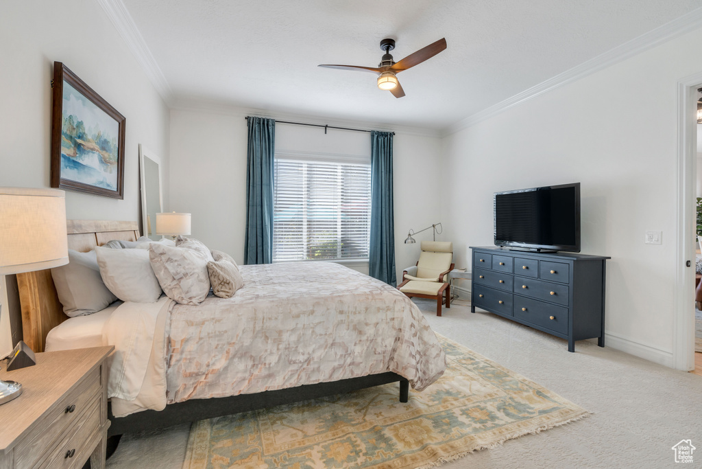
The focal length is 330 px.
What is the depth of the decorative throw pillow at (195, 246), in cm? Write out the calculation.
Edge pixels: (175, 239), (214, 259)
True size ≈ 32.6 cm
Size in the image = sqrt((214 - 175)^2 + (259 - 239)^2) = 44 px
Distance = focal length * true size / size in the image = 330 * 32.6 / 44 = 244.5 cm
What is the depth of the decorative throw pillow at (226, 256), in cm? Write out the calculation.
Edge pixels: (211, 250), (237, 267)
True size ≈ 25.7 cm
Size in the image = sqrt((237 - 211)^2 + (267 - 250)^2) = 31 px
Distance = focal length * true size / size in the image = 330 * 25.7 / 31 = 273.6 cm
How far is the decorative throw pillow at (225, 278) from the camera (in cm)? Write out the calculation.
Edge pixels: (221, 259), (229, 297)
True size ≈ 23.7 cm
Size in the image = sqrt((229 - 221)^2 + (297 - 259)^2) = 39 px
Distance = focal length * true size / size in the image = 330 * 23.7 / 39 = 200.5 cm
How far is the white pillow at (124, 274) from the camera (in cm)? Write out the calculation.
Edge pixels: (95, 247), (157, 300)
True size ≈ 43.2 cm
Size in the image = sqrt((157 - 95)^2 + (300 - 247)^2) = 82 px
Distance = focal length * true size / size in the image = 330 * 43.2 / 82 = 173.9 cm
